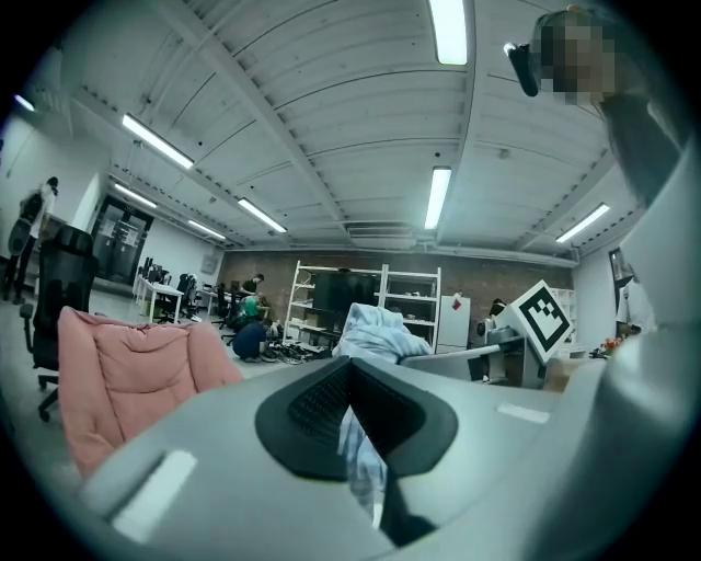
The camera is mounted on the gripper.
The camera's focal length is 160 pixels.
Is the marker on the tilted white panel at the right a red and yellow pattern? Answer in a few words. No, it's black and white.
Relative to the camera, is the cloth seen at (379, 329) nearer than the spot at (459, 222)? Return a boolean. true
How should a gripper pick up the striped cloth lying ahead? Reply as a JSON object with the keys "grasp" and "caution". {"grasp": "Pinch a raised fold of the cloth and lift slowly", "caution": "Check that no loose part snags on anything nearby"}
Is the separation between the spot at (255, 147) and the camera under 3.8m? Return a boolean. true
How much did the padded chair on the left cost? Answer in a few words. Can't tell from the photo.
